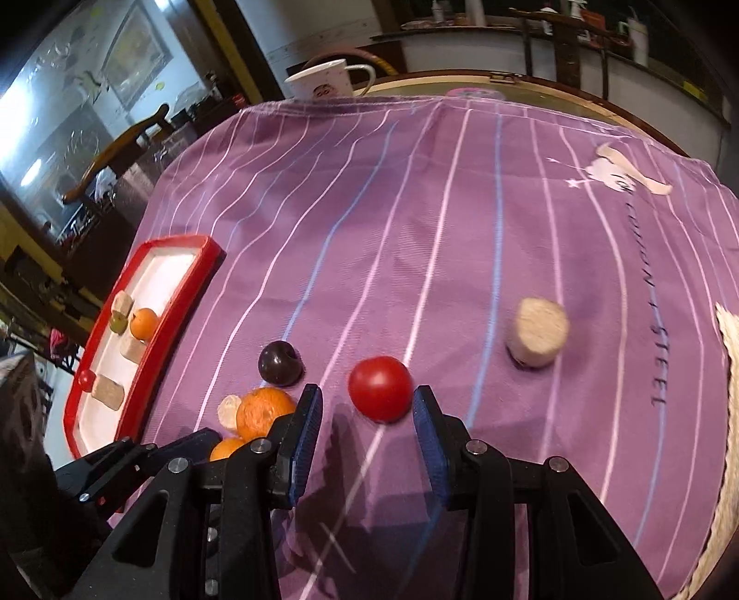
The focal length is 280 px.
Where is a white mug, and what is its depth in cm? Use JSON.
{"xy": [327, 80], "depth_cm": 30.7}
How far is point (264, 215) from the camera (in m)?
0.270
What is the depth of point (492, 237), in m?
0.178
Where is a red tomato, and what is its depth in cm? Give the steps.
Location: (381, 384)
Opposite edges: (380, 356), (380, 422)
Size in pixels = 422 − 356 = 66 px
Actual size ≈ 3.2 cm
Depth = focal length × actual size ÷ size in pixels = 280 × 3.2 ÷ 66 = 13.6 cm
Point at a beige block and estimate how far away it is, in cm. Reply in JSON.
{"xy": [540, 327], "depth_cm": 11.7}
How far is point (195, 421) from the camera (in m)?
0.172
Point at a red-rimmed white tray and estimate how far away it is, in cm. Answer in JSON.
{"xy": [165, 273], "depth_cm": 28.9}
